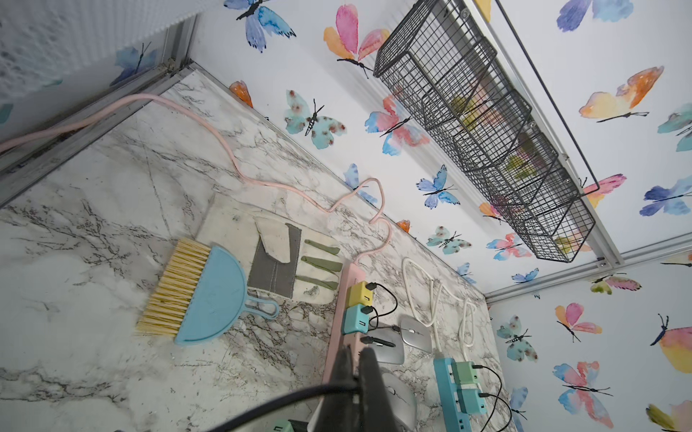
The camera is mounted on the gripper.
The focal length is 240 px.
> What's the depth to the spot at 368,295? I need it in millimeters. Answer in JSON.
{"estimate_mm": 419}
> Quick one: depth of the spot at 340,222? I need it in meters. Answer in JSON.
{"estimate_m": 0.568}
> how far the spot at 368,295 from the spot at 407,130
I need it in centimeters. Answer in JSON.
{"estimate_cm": 35.7}
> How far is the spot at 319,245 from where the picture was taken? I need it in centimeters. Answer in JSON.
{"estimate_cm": 48.3}
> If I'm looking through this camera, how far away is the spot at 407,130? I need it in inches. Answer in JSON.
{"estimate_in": 22.0}
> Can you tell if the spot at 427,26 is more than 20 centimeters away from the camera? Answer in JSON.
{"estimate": true}
